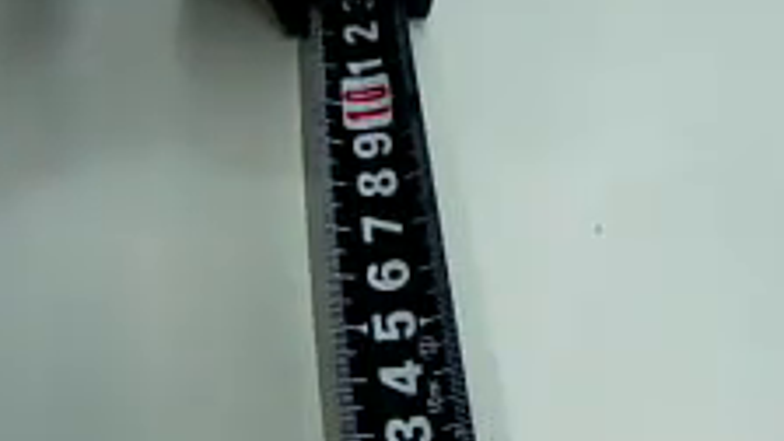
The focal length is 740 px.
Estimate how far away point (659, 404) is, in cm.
13.6
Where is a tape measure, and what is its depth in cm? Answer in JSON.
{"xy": [393, 376], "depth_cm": 12.8}
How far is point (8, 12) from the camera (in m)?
0.194
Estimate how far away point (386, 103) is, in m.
0.152
